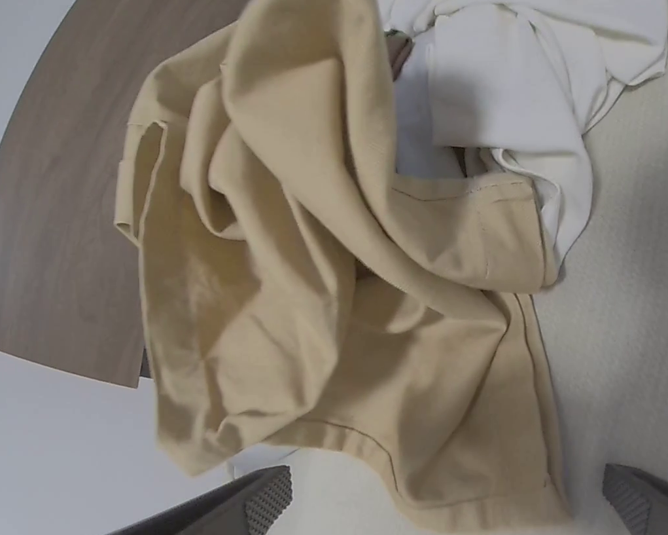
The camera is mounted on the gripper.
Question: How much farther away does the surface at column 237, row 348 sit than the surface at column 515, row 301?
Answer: ~1.3 inches

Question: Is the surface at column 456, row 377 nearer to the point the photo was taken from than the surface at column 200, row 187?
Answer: Yes

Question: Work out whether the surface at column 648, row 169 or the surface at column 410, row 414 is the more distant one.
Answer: The surface at column 410, row 414

